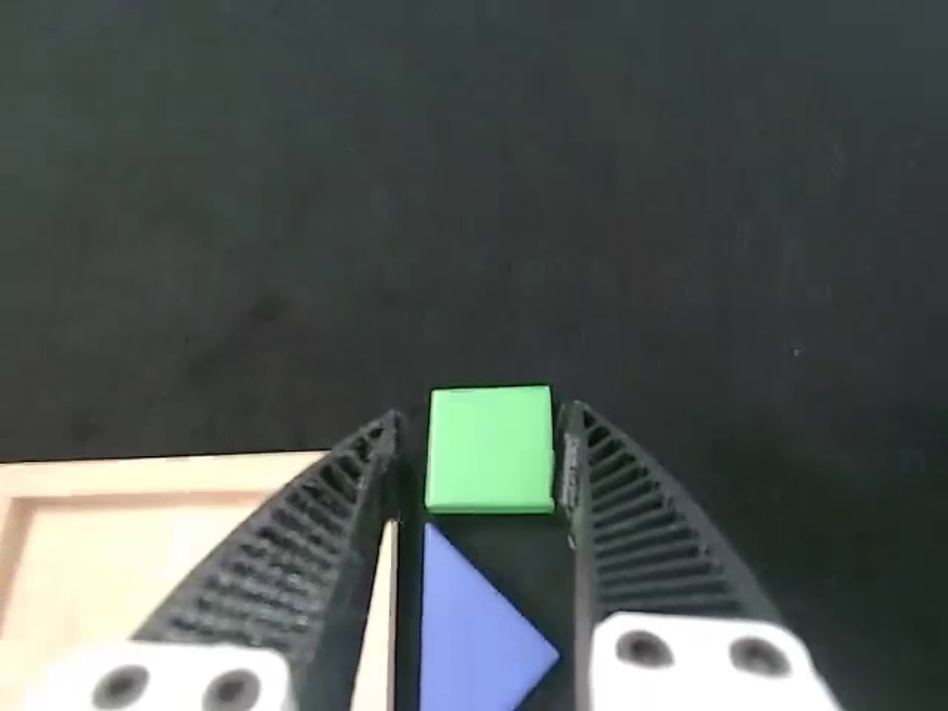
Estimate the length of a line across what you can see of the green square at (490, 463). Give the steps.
Real span: about 3.6 cm
Edges: (490, 387), (490, 513)
Span in the image = 513 - 387 = 126 px
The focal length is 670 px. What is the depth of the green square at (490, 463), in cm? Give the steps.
Distance from the camera = focal length * real span / span in the image = 670 * 3.6 / 126 = 19.1 cm
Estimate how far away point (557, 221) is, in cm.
23.6
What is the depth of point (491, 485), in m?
0.185
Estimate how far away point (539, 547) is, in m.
0.186
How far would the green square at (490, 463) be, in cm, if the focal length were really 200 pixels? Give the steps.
Distance from the camera = focal length * real span / span in the image = 200 * 3.6 / 126 = 5.7 cm
